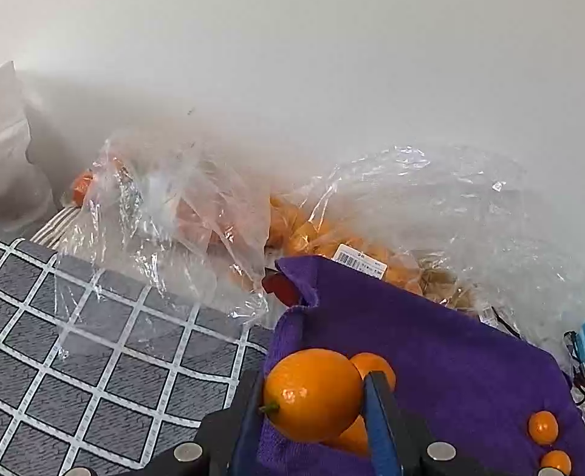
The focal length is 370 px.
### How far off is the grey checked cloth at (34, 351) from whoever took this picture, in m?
Roughly 0.202 metres

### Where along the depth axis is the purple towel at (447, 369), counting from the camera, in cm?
Roughly 32.9 centimetres

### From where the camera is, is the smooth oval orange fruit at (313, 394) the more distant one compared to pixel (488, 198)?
No

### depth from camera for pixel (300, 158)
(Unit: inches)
Roughly 17.9 inches

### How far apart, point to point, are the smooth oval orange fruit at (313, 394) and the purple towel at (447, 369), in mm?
Roughly 285 millimetres

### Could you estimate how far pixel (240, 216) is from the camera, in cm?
Roughly 34.3 centimetres

